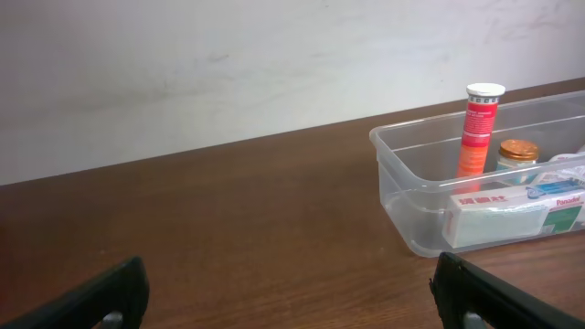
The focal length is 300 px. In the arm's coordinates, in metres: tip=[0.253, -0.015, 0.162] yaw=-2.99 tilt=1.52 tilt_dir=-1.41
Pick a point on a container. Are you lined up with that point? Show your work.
Container: at (417, 144)
Where the gripper would land if lowered straight down: below the image
Error right in the image: about 0.142 m
Error up in the image: about 0.265 m
Image right, in the arm's axes = (cos(yaw), sin(yaw)) = (cos(-2.99), sin(-2.99)) = (-0.989, -0.151)
Image up, in the arm's axes = (-sin(yaw), cos(yaw)) = (0.151, -0.989)
Move = error right * image right + error up * image up = 0.142 * (-0.989, -0.151) + 0.265 * (0.151, -0.989) = (-0.100, -0.284) m
New position = tip + move = (0.253, -0.015) + (-0.100, -0.284) = (0.153, -0.299) m
Distance to move = sqrt((-0.100)^2 + (-0.284)^2) = 0.301 m
Lined up (within 0.02 m)? 0.301 >= 0.02, so no
